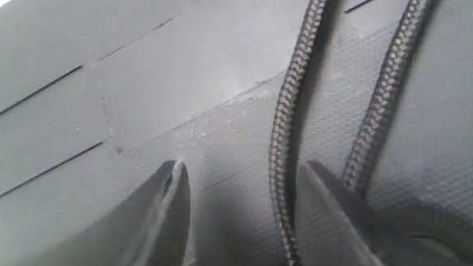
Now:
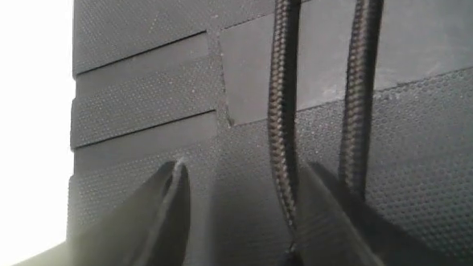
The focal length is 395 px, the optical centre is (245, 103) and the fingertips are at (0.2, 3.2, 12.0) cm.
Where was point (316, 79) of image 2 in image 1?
[189, 93]
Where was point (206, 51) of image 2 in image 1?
[84, 86]
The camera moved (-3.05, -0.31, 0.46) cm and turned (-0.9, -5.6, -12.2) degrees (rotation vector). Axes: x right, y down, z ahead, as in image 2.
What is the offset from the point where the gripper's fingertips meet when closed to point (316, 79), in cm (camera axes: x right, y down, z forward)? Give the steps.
Match in image 1: (189, 93)
Lens distortion: small
With the camera's turn undone = (189, 93) rotated by (0.9, 5.6, 12.2) degrees = (232, 79)
Shift in x = 232 − 316 = -84 px
Pixels from centre = 232 − 245 = -13 px
Depth = (focal length × move right − pixels from centre × move ahead) / shift = (395 × (-3.05) − (-13) × 0.46) / (-84) = (-1204.75 − (-5.98)) / (-84) = -1198.77 / (-84) = 14.3 cm
Right of the camera = (x − centre x) × depth / focal length = (316 − 245) × 14.3 / 395 = 2.6 cm
Down from the camera = (y − centre y) × depth / focal length = (79 − 103) × 14.3 / 395 = -0.9 cm
Offset = (right, down, depth) − fingertips = (2.6, -0.9, 14.3) − (0.2, 3.2, 12.0) = (2.4, -4.1, 2.3) cm
Between the fingers? no
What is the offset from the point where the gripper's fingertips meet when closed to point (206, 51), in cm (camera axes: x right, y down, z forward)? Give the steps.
Match in image 1: (84, 86)
Lens distortion: small
With the camera's turn undone = (84, 86) rotated by (0.9, 5.6, 12.2) degrees = (135, 52)
Shift in x = 135 − 206 = -71 px
Pixels from centre = 135 − 245 = -110 px
Depth = (focal length × move right − pixels from centre × move ahead) / shift = (395 × (-3.05) − (-110) × 0.46) / (-71) = (-1204.75 − (-50.6)) / (-71) = -1154.15 / (-71) = 16.3 cm
Right of the camera = (x − centre x) × depth / focal length = (206 − 245) × 16.3 / 395 = -1.6 cm
Down from the camera = (y − centre y) × depth / focal length = (51 − 103) × 16.3 / 395 = -2.1 cm
Offset = (right, down, depth) − fingertips = (-1.6, -2.1, 16.3) − (0.2, 3.2, 12.0) = (-1.8, -5.3, 4.3) cm
Between the fingers? no
